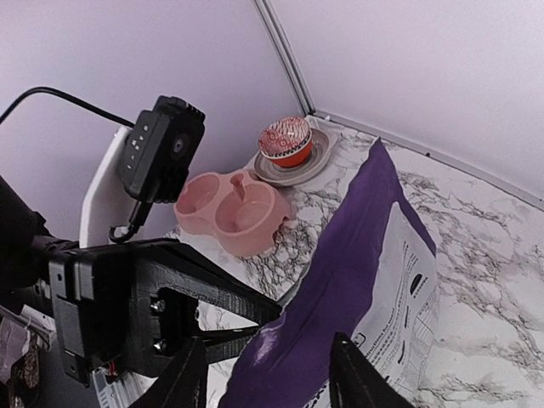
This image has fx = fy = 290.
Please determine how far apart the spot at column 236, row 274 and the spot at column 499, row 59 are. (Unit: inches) around 22.4 inches
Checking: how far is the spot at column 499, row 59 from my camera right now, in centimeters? around 29.1 centimeters
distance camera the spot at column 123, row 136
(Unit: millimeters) around 134 millimeters
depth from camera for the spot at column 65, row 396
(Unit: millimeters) around 462 millimeters
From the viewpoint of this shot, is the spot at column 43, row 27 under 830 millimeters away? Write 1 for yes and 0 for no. 1
